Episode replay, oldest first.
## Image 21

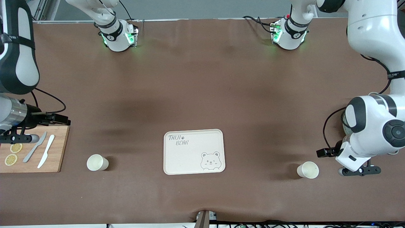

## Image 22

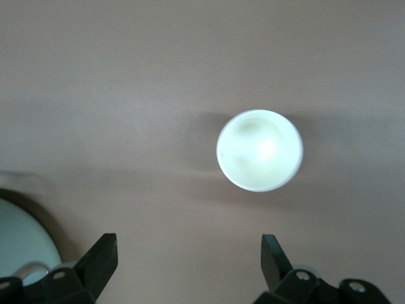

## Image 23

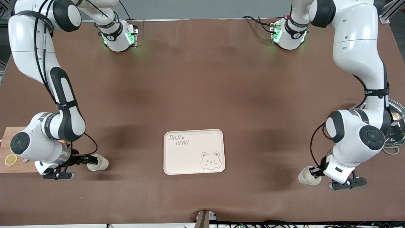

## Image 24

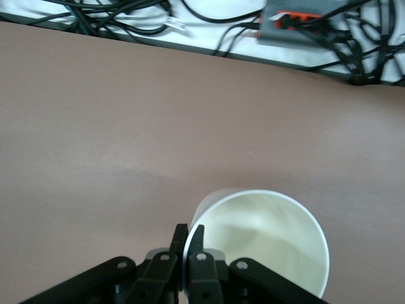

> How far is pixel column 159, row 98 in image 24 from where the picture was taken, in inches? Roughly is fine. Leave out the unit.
12
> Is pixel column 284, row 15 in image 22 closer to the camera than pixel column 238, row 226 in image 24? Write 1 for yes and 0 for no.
0
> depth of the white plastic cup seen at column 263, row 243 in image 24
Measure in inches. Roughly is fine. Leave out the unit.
7
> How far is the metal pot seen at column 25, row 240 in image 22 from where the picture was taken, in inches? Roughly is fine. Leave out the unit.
12
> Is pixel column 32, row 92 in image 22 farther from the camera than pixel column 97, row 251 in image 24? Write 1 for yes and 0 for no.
1
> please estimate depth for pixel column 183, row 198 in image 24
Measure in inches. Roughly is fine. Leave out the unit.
11
